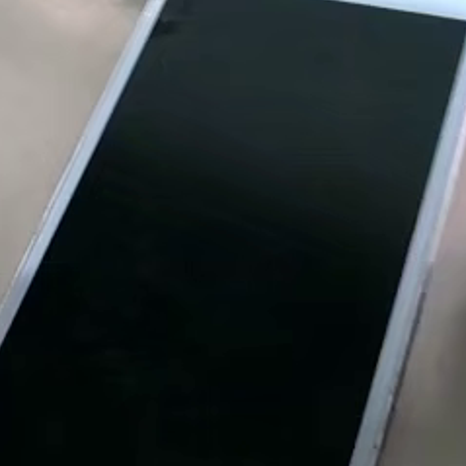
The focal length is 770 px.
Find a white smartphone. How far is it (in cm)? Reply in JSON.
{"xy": [203, 326], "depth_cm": 10.1}
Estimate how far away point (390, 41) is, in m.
0.119
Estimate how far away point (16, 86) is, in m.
0.134
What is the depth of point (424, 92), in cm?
11.4
